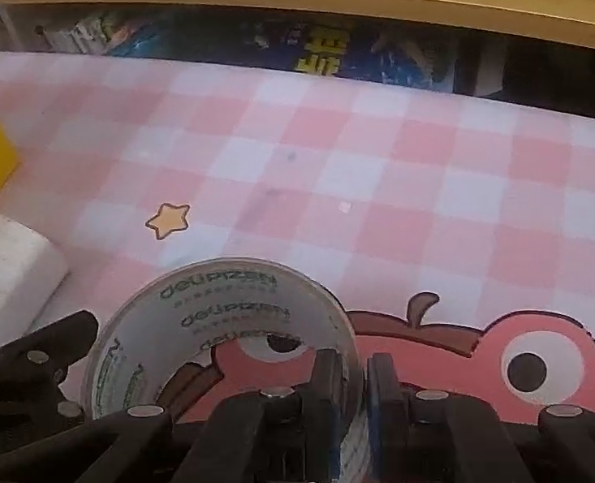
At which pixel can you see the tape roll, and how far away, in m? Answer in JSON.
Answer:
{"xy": [223, 323], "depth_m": 0.188}

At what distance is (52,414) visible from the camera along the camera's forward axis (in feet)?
0.51

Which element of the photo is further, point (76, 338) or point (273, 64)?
point (273, 64)

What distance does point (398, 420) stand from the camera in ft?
0.32

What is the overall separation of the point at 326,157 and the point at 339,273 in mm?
63

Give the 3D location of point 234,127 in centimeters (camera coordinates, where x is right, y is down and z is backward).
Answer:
(-3.1, -5.6, -29.3)

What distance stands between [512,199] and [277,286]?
122 mm

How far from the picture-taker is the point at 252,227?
25.3 centimetres

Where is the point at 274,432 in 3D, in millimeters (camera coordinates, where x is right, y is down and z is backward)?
(-4, 32, -99)

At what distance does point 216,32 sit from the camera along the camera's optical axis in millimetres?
424

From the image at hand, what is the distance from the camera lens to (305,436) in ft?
0.33

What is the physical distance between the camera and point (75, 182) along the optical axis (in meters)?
0.29

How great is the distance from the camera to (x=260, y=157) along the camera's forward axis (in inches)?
10.96

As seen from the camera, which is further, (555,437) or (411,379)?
(411,379)

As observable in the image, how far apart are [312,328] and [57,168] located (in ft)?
0.64

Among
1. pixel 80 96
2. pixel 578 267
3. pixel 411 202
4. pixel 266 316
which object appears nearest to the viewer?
pixel 266 316

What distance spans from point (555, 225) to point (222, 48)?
0.28 meters

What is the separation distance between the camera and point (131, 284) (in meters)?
0.25
